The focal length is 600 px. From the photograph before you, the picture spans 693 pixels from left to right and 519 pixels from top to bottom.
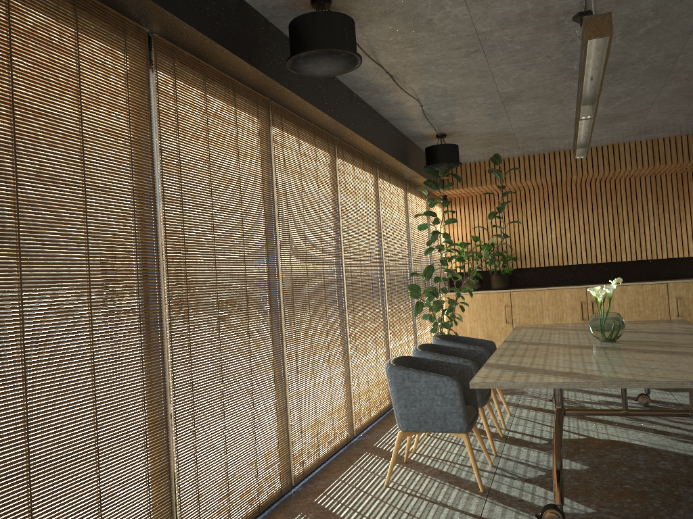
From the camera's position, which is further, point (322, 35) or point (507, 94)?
point (507, 94)

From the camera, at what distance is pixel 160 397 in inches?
127

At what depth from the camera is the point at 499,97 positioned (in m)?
6.56

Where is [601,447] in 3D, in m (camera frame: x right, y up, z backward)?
(2.23, -1.64, -5.23)

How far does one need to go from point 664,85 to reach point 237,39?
4.97 metres

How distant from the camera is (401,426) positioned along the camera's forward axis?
181 inches

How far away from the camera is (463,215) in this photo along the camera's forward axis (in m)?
11.4

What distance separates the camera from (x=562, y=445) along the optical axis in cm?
384

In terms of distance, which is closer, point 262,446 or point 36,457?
point 36,457

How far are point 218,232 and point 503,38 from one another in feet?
9.37

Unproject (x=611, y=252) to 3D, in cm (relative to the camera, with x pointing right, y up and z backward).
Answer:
(466, 13, -1056)

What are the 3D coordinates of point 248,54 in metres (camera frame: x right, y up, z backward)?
(-0.65, 1.35, -3.95)

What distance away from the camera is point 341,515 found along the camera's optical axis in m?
4.09

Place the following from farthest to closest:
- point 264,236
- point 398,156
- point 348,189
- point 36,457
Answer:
point 398,156, point 348,189, point 264,236, point 36,457

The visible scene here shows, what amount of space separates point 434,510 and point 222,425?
1551 mm

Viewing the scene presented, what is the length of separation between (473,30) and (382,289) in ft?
11.3

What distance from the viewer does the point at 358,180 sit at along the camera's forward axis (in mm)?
6737

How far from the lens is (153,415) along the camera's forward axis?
317 cm

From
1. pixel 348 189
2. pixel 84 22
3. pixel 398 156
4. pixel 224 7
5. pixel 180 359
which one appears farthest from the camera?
pixel 398 156

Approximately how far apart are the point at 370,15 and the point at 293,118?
119 centimetres

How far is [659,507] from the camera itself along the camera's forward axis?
3875mm

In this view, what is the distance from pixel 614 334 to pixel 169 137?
12.8 feet

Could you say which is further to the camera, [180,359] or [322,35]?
[322,35]
